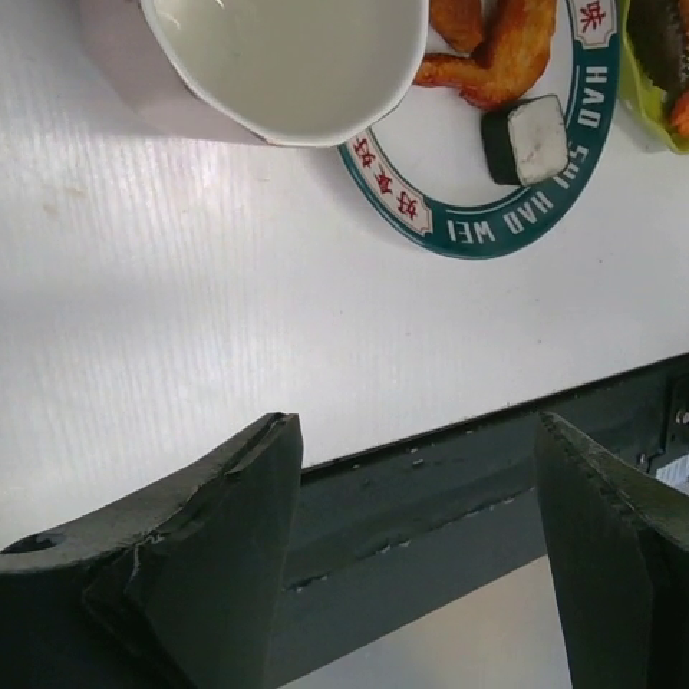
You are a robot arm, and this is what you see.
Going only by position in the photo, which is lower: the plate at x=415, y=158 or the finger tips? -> The finger tips.
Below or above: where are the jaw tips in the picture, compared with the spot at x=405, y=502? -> Above.
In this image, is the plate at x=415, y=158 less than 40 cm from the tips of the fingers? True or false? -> True.
